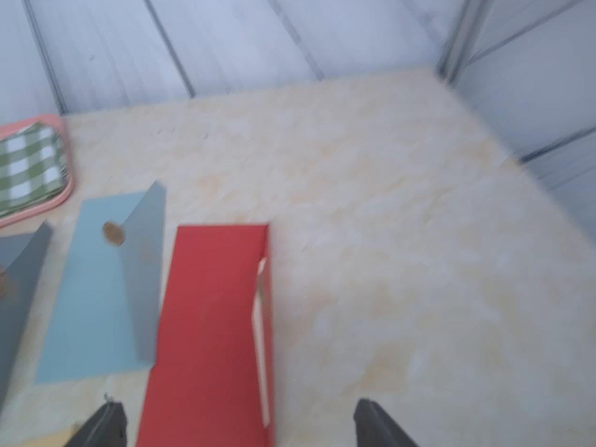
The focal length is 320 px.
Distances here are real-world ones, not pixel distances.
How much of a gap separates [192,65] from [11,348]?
0.45 m

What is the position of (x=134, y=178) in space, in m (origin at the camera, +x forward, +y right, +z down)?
(0.385, -0.213, -0.054)

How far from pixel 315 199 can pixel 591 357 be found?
265mm

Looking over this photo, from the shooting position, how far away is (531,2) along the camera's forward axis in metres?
0.48

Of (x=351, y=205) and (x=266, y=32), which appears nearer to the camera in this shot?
(x=351, y=205)

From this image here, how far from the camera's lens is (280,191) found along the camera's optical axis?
1.280 feet

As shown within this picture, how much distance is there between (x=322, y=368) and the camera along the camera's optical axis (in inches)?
10.74

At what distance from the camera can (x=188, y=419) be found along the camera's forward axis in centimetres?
23.6

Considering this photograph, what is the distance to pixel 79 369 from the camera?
0.25 metres

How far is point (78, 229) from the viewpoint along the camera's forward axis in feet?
1.08

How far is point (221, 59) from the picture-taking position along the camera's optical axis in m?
0.52

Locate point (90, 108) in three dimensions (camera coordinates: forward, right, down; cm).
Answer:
(50.3, -36.3, -18.8)

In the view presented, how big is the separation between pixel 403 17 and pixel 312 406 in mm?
530

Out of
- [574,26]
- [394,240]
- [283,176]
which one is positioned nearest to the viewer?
[394,240]

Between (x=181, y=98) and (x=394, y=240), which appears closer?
(x=394, y=240)

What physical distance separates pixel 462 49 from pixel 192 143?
1.447ft

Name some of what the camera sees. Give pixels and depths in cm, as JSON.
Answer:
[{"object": "white card", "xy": [258, 309], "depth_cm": 27.7}]

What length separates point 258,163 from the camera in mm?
417
